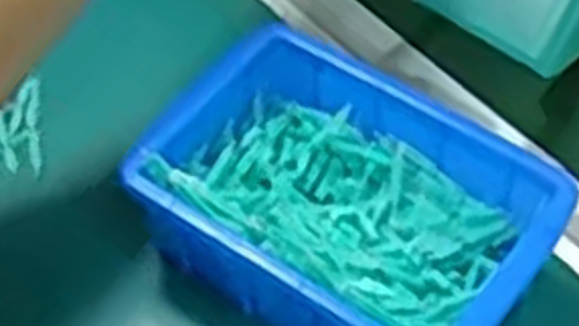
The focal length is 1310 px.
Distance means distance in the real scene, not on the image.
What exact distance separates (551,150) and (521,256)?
0.402 feet

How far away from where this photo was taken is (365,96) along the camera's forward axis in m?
0.514

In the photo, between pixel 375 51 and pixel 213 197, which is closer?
pixel 213 197

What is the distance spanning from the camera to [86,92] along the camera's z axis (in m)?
0.565

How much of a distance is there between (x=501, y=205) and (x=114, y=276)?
15.2 cm

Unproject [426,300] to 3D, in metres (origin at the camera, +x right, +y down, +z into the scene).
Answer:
(0.049, 0.049, 0.469)

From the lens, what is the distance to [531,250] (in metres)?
0.450

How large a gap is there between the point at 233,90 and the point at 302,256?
0.079m

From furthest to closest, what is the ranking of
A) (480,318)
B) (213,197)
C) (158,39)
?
(158,39), (213,197), (480,318)

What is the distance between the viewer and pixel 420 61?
0.576 m

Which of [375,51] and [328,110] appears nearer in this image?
[328,110]

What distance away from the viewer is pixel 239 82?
50.5 cm

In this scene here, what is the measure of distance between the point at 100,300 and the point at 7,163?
77 mm

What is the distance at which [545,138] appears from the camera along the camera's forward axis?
56.2 centimetres

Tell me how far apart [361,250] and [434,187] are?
0.043 meters

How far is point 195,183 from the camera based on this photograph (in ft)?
1.584

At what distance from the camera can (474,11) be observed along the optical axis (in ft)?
1.817

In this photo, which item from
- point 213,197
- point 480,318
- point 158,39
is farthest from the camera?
point 158,39

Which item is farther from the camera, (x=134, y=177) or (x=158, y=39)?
(x=158, y=39)

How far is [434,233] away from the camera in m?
0.486

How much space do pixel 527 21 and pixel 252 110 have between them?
12.5 centimetres

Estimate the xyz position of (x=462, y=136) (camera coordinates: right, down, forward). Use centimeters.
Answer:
(6.6, -1.0, 50.0)

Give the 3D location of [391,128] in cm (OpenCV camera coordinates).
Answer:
(4.0, -1.3, 50.6)
